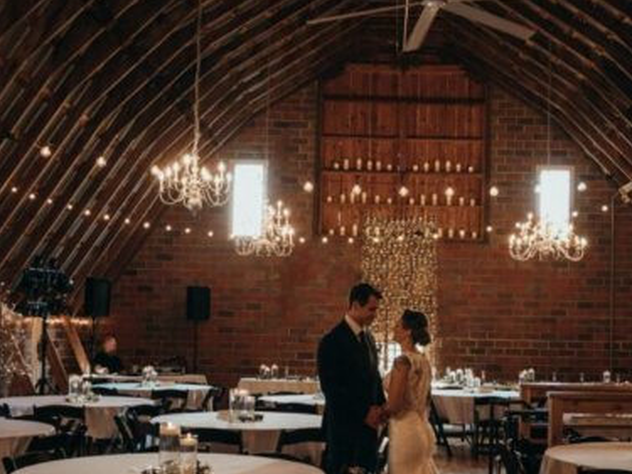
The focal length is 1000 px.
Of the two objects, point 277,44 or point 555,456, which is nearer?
point 555,456

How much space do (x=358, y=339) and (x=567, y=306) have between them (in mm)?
11148

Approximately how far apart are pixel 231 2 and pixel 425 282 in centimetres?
595

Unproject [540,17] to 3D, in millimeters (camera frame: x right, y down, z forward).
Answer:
(2929, -2851, 13049)

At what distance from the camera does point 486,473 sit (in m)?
10.5

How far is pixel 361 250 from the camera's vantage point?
16419 millimetres

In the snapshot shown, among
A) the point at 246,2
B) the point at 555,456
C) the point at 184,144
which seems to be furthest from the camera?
the point at 184,144

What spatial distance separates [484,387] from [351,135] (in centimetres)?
549

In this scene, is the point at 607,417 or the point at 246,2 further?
the point at 246,2

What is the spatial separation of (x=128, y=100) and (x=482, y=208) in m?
6.53

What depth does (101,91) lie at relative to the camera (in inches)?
443

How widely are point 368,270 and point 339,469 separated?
10.8 meters

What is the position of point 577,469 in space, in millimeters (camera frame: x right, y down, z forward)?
(1431, 1274, 5314)

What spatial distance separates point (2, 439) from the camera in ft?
20.1

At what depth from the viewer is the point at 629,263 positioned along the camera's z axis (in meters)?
16.2

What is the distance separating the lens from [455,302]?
53.2 feet

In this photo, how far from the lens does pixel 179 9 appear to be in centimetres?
1158

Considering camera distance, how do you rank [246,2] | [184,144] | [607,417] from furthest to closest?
[184,144] → [246,2] → [607,417]

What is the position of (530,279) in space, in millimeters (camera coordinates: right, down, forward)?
(3549, 695, 16321)

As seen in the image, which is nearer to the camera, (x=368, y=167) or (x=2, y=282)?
(x=2, y=282)

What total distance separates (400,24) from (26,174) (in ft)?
22.1

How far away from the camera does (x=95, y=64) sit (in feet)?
34.5

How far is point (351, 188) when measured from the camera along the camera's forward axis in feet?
54.2
